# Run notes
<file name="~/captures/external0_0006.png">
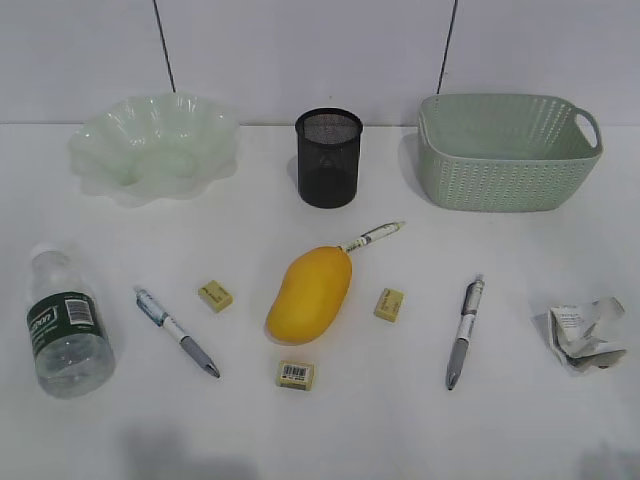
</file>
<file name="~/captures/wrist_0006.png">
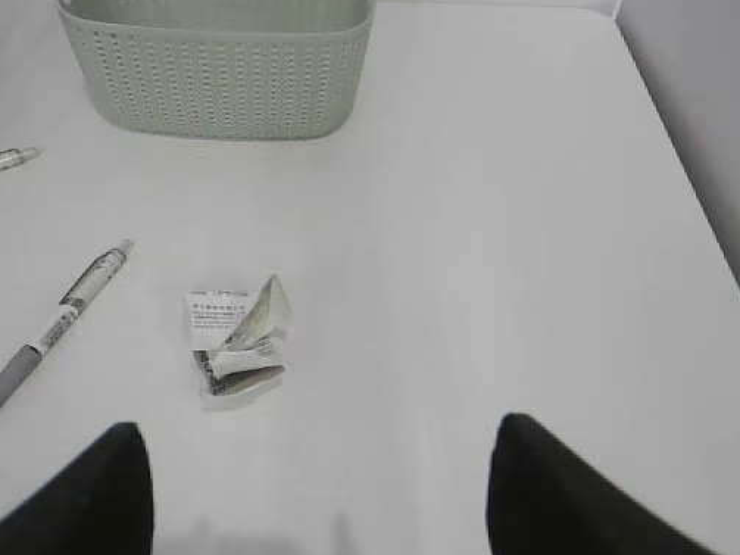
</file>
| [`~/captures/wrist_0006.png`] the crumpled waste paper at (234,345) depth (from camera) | 395 millimeters |
